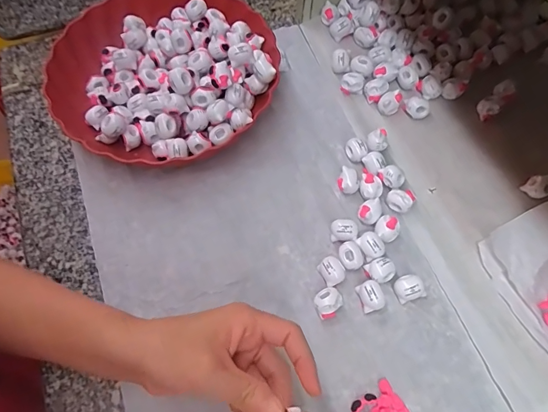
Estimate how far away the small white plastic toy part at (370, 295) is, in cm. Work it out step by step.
Edge pixels: (367, 279), (379, 311)
Physical span ≈ 3.0 cm
Apparent span = √((379 - 367)² + (311 - 279)²) = 34 px
Focal length ≈ 390 px
Distance = focal length · physical span / apparent span = 390 · 3.0 / 34 = 34.4 cm
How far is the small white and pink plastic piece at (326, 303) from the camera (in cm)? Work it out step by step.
Edge pixels: (321, 289), (334, 316)
Physical span ≈ 2.6 cm
Apparent span = √((334 - 321)² + (316 - 289)²) = 30 px
Distance = focal length · physical span / apparent span = 390 · 2.6 / 30 = 33.8 cm
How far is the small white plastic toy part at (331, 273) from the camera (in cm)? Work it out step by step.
Edge pixels: (324, 258), (340, 284)
Physical span ≈ 2.8 cm
Apparent span = √((340 - 324)² + (284 - 258)²) = 31 px
Distance = focal length · physical span / apparent span = 390 · 2.8 / 31 = 35.2 cm
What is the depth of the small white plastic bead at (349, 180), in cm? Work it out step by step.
Edge pixels: (346, 165), (346, 195)
Physical span ≈ 3.0 cm
Apparent span = 195 - 165 = 30 px
Distance = focal length · physical span / apparent span = 390 · 3.0 / 30 = 39.0 cm
